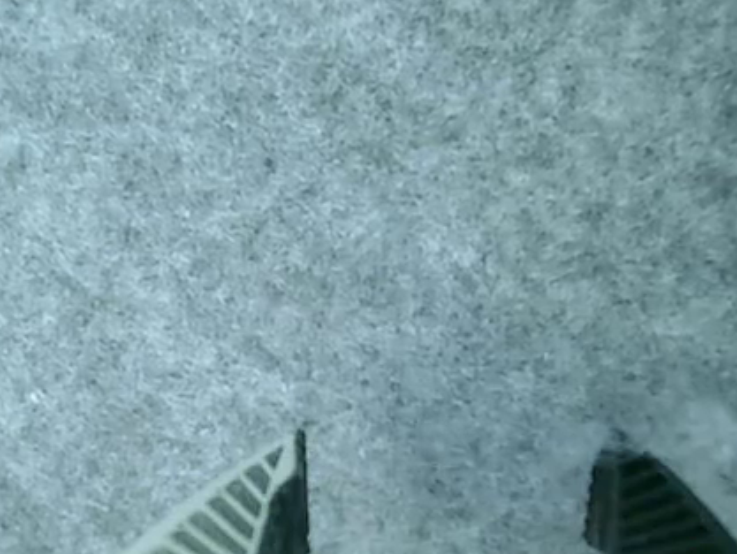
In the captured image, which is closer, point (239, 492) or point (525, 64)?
point (239, 492)

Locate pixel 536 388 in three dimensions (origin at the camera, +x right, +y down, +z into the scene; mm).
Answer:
(32, 21, 151)

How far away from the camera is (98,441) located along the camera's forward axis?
158mm

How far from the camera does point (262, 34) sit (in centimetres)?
15.2

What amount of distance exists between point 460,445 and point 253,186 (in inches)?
2.50

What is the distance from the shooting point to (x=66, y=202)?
0.156 m

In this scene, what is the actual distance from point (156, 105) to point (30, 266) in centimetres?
4.0

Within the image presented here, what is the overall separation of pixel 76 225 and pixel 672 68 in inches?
4.53

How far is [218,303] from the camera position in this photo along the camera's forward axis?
0.155 meters

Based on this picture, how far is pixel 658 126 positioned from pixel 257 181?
0.075 metres

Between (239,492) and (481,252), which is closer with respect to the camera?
(239,492)

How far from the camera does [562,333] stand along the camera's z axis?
150 mm

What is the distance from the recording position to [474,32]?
14.9 cm

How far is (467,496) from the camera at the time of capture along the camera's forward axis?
153 mm

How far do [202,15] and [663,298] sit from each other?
101 mm

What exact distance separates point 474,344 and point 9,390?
0.093 metres

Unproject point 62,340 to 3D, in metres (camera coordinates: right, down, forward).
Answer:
(-0.060, 0.013, 0.158)

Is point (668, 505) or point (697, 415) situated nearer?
point (668, 505)

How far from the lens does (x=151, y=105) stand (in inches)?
6.05

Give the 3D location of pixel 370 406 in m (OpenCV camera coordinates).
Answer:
(0.000, 0.025, 0.153)

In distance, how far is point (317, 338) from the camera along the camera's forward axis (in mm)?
154
